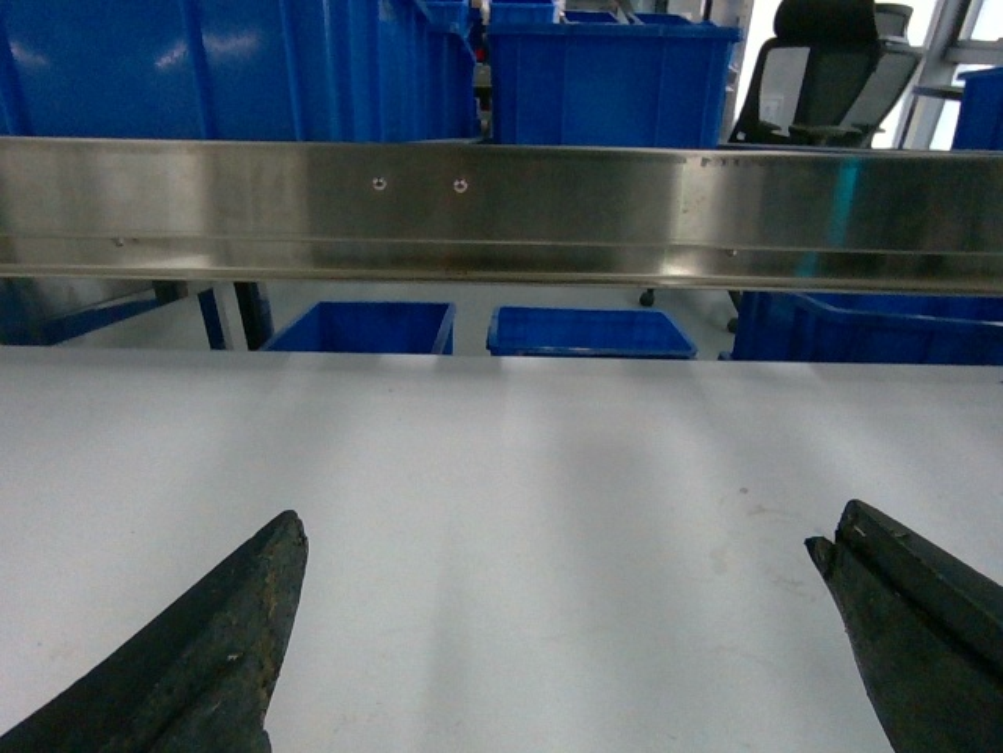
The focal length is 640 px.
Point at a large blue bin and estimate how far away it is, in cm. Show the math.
Pixel: (583, 85)
Edge pixels: (492, 81), (724, 81)
Span in the image = 724 - 492 = 232 px
Actual span ≈ 32.1 cm
Distance from the camera = focal length * actual span / span in the image = 640 * 32.1 / 232 = 88.6 cm
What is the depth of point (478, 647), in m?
0.304
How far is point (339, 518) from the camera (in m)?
0.378
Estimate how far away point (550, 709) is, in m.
0.278
